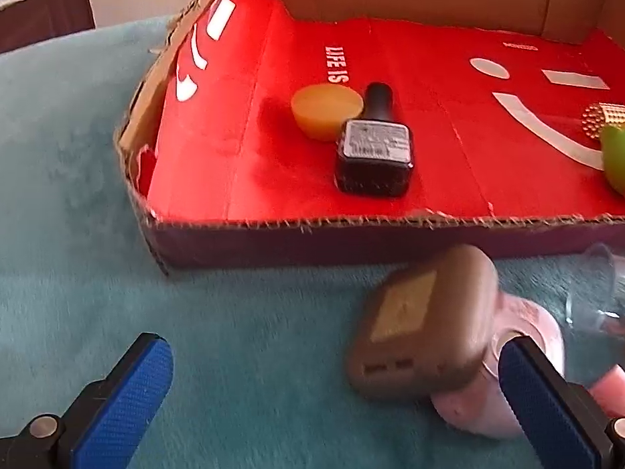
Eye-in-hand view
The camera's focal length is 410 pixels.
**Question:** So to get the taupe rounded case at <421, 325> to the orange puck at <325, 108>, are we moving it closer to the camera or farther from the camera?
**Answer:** Farther

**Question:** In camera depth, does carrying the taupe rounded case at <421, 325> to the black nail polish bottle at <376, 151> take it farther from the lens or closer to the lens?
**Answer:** Farther

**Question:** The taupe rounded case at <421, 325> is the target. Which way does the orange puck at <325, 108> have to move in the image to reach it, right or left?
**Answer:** Right

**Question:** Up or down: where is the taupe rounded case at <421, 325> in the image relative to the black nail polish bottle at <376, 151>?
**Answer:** Down

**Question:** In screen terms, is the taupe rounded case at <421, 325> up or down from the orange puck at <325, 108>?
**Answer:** Down

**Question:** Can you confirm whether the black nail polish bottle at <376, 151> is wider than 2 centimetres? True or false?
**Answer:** True

